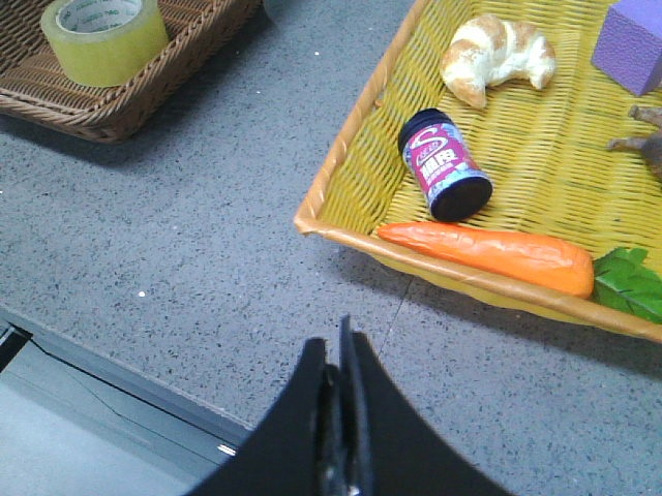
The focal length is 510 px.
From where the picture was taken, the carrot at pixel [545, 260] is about 31.9 cm away.
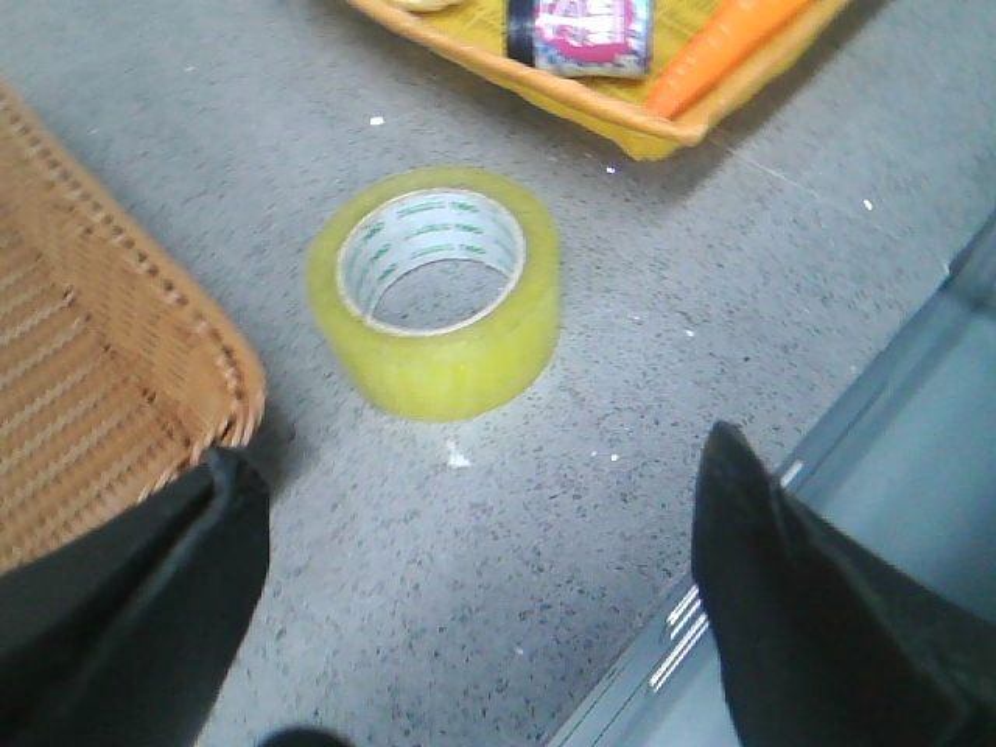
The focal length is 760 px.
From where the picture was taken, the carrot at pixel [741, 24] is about 40.5 cm away.
